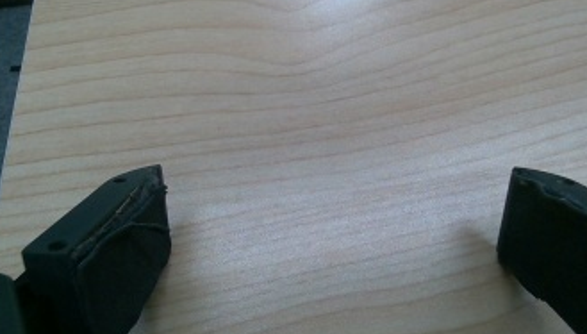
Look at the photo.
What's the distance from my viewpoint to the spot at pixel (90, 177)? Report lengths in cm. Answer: 11.0 cm from the camera.
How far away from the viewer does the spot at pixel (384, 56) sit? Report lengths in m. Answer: Maybe 0.129 m.
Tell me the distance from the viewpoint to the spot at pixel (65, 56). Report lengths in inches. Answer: Its depth is about 5.1 in.
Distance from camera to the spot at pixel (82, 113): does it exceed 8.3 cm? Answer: yes
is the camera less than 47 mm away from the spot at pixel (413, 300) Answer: no
